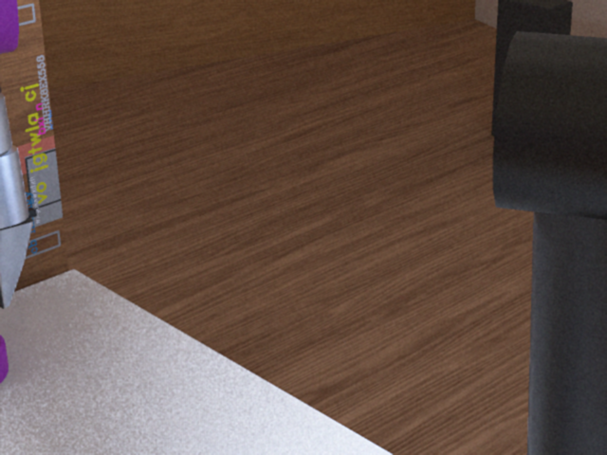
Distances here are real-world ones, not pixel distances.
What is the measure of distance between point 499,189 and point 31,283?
989 mm

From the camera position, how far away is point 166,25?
4.30 meters

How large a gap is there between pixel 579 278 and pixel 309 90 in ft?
11.52

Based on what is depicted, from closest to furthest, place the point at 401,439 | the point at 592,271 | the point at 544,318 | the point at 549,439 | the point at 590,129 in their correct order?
1. the point at 590,129
2. the point at 592,271
3. the point at 544,318
4. the point at 549,439
5. the point at 401,439

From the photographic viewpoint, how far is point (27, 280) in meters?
1.51

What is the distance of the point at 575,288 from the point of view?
673 millimetres

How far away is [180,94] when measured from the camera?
4.13 m

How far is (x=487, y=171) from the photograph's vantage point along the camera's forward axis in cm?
350.9

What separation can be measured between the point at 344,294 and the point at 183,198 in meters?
0.69

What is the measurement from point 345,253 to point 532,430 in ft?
7.51

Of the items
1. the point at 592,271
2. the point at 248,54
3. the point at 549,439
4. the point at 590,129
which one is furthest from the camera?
the point at 248,54

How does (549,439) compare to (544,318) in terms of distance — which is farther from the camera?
(549,439)

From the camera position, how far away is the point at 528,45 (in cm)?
62.8

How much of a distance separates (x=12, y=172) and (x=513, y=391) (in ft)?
5.77

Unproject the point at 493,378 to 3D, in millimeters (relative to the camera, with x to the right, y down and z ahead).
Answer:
(383, 304, 2545)

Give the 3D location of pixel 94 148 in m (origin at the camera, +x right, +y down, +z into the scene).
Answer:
(-0.614, -0.233, 3.714)

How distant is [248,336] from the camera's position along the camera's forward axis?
271.5 centimetres

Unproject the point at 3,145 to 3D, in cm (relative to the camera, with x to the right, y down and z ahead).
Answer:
(-21.1, -5.8, 88.7)

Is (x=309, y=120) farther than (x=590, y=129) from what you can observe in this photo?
Yes

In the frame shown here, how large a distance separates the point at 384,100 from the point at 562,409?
3346mm

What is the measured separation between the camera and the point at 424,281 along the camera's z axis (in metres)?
2.93

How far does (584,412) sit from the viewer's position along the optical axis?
729 mm

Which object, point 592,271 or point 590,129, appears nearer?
point 590,129
